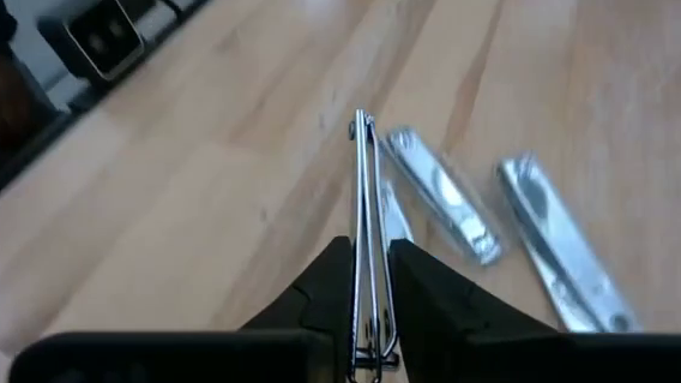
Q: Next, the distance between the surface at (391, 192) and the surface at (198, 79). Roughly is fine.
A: Straight line: 6 inches.
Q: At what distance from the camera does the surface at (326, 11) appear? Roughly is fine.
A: Close to 11 inches.
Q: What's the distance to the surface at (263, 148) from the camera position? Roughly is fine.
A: About 8 inches from the camera.
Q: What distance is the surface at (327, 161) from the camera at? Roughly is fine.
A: Somewhere near 8 inches.
